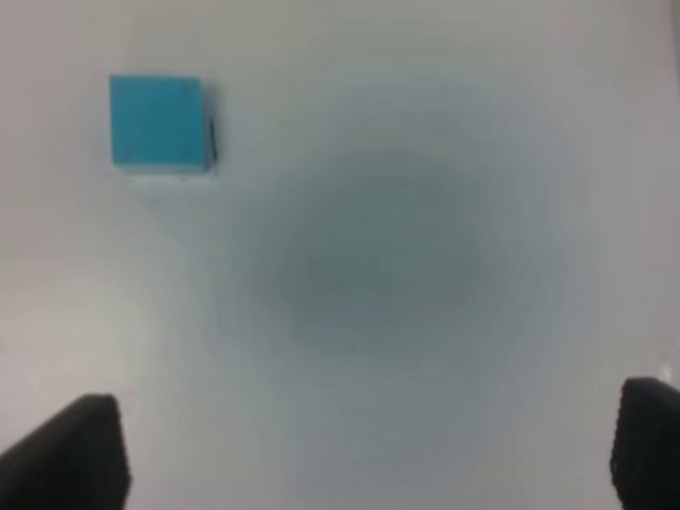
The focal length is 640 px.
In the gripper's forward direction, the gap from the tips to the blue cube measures 7.8 inches.
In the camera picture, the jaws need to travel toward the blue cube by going up.
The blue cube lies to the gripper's left.
